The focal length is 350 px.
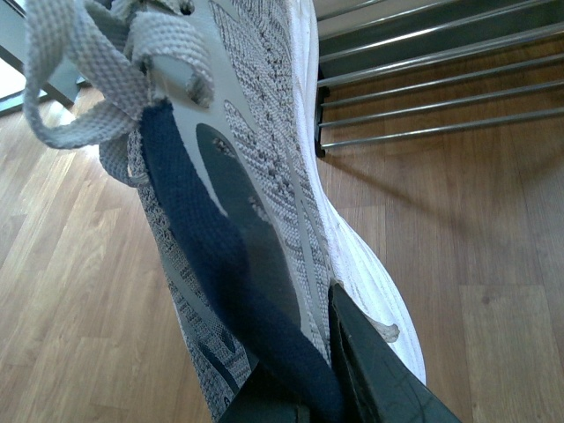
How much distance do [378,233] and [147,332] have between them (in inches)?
20.09

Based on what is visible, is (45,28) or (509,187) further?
(509,187)

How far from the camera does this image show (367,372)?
2.53 inches

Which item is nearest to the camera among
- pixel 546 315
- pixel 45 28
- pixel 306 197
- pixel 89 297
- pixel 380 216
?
pixel 45 28

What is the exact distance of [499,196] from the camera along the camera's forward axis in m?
0.564

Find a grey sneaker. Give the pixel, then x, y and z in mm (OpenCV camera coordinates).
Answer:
[265, 150], at (-4, -16, 84)

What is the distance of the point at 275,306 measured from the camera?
6.9 cm

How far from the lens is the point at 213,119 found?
0.237 ft

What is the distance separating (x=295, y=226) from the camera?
0.086 meters

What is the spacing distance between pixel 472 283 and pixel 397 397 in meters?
0.544

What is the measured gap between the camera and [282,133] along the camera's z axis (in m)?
0.093

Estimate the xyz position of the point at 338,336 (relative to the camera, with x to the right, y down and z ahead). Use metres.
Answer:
(0.012, 0.025, 0.074)

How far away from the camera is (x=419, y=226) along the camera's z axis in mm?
592

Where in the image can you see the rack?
(423,71)

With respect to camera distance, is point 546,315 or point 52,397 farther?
point 52,397

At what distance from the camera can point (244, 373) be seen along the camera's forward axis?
83mm

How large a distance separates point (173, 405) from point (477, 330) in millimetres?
527

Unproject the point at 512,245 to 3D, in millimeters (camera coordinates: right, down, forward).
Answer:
(350, 44, 529)

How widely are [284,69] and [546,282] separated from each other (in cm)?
55.4
